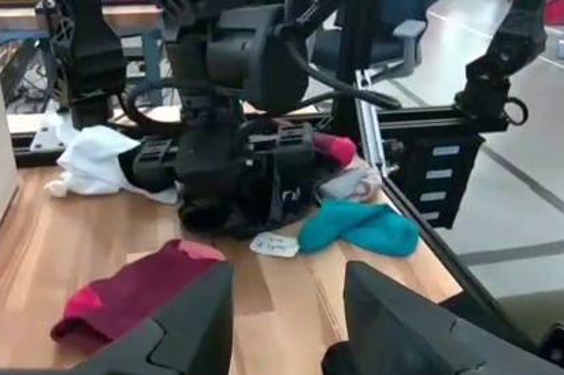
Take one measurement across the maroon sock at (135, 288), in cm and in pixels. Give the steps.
Actual span ≈ 15.6 cm
Endpoints: (57, 341), (202, 244)
Apparent span = √((202 − 57)² + (341 − 244)²) = 174 px
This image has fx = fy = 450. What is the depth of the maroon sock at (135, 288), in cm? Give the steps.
Distance from the camera = focal length × actual span / apparent span = 450 × 15.6 / 174 = 40.3 cm
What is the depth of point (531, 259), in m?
1.873
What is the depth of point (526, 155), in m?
2.671
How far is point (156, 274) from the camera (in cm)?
40.8
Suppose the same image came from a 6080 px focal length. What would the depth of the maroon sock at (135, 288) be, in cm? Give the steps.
Distance from the camera = focal length × actual span / apparent span = 6080 × 15.6 / 174 = 545.1 cm
